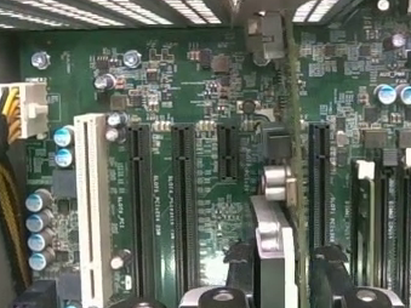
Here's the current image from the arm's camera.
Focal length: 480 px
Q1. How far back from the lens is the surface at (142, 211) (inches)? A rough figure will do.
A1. ~9 in.

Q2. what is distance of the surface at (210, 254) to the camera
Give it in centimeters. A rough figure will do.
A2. ~23 cm.

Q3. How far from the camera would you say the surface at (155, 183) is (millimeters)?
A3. ~228 mm.

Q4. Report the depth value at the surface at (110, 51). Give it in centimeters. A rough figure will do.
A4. ~22 cm.

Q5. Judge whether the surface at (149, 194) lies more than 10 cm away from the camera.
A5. Yes.

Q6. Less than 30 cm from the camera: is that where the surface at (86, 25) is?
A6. Yes.

